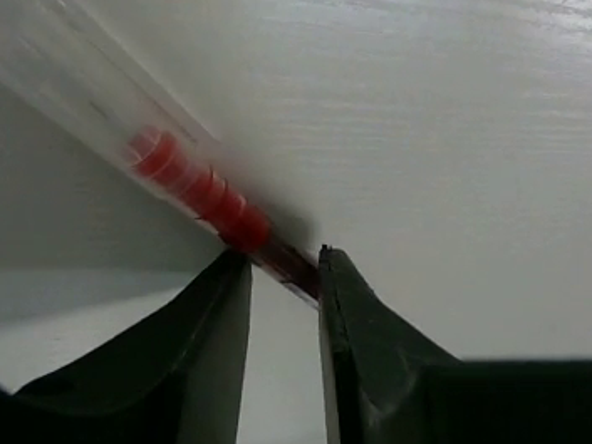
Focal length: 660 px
The 3D distance between the spot at (399, 283) and the spot at (165, 283) comes to 0.068 meters.
From the viewpoint of this photo, the spot at (4, 136) is 0.103 meters away.
Straight-line distance, the spot at (274, 369) to the spot at (4, 136): 0.114 meters.
Going straight from the spot at (304, 287) to the spot at (408, 128) covers 0.047 meters.
The estimated depth of the spot at (304, 287) from the camera is 0.157 meters.
The z-distance from the camera to the spot at (274, 369) is 0.194 meters.
